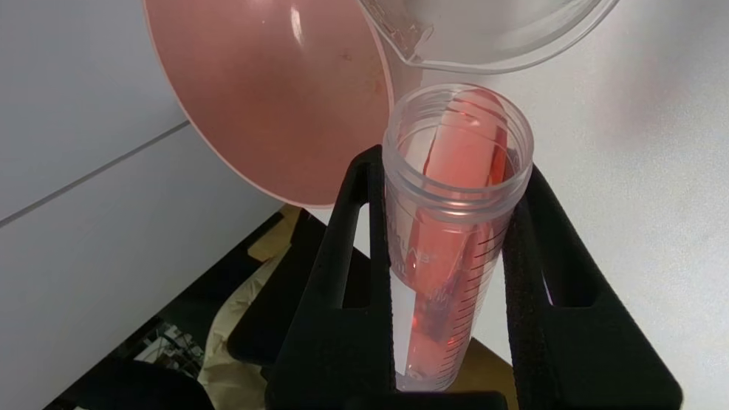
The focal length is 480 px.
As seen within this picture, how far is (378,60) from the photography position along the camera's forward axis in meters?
0.261

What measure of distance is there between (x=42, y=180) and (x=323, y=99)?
212 millimetres

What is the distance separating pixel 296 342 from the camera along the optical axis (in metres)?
0.075

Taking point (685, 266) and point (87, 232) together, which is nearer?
point (685, 266)

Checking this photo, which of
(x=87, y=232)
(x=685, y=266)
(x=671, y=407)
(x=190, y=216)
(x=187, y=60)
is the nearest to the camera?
(x=671, y=407)

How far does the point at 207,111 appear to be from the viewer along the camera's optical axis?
277 mm

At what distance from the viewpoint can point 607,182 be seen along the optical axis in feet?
0.769

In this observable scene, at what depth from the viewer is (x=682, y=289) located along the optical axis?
0.797ft

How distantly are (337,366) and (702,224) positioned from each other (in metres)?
0.222

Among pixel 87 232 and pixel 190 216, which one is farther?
pixel 190 216

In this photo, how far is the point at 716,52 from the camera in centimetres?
17.5

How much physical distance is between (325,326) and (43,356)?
0.562 metres

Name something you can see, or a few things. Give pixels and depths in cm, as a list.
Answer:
- red tube [451, 231]: 10.2 cm

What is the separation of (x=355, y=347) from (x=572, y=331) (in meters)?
0.033

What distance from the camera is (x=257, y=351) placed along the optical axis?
80.7 centimetres

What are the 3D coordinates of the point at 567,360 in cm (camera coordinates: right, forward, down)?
(3.0, 6.8, 2.3)

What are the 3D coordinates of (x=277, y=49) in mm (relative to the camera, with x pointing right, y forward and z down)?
(-51, 282, -92)

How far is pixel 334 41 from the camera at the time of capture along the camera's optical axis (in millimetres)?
269
